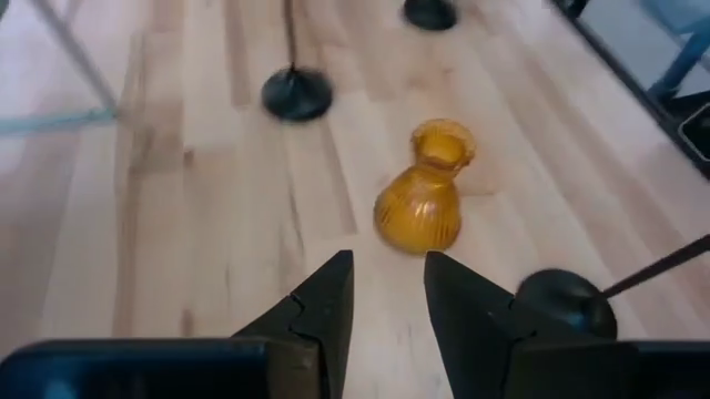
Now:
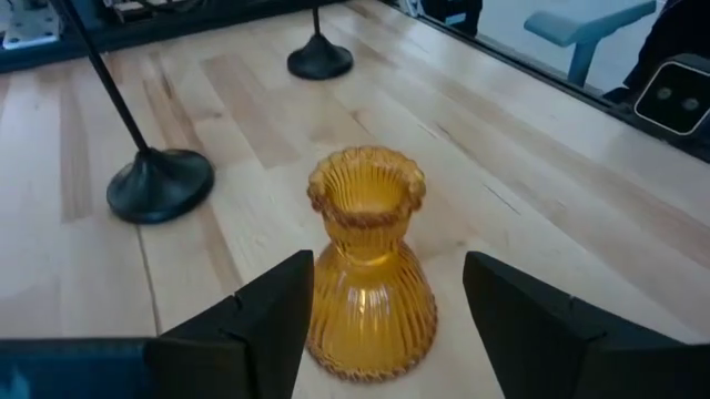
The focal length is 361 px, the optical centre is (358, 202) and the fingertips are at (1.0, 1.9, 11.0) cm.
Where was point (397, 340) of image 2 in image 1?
[431, 238]
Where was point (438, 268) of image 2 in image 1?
[470, 203]
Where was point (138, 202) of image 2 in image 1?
[282, 104]
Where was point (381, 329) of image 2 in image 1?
[424, 228]
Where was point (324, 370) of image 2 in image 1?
[384, 241]
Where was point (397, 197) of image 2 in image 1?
[457, 156]
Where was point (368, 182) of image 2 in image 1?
[444, 142]
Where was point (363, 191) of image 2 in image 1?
[439, 146]
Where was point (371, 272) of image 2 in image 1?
[428, 192]
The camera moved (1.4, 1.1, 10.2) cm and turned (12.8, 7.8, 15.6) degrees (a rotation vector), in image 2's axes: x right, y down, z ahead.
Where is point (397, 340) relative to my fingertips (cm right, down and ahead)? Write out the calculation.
Match in image 1: (431, 238)
Lens distortion: small, but the point shifts too little to triangulate reliably
Estimated depth: about 15.2 cm
Right of the camera = (x - centre x) * depth / focal length = (397 - 358) * 15.2 / 361 = 1.6 cm
Down from the camera = (y - centre y) * depth / focal length = (340 - 202) * 15.2 / 361 = 5.8 cm
From the fingertips = (right, down, depth) - fingertips = (1.6, 5.8, 15.2) - (1.0, 1.9, 11.0) = (0.6, 3.9, 4.2) cm
If I closed now, would that point be between the fingertips? no
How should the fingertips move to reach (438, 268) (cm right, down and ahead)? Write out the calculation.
Match in image 1: (470, 203)
Lens distortion: small, but the point shifts too little to triangulate reliably
Estimated depth: about 19.9 cm
Right of the camera = (x - centre x) * depth / focal length = (438 - 358) * 19.9 / 361 = 4.4 cm
Down from the camera = (y - centre y) * depth / focal length = (268 - 202) * 19.9 / 361 = 3.6 cm
From the fingertips = (right, down, depth) - fingertips = (4.4, 3.6, 19.9) - (1.0, 1.9, 11.0) = (3.4, 1.7, 8.9) cm
If I closed now, would that point be between the fingertips? no
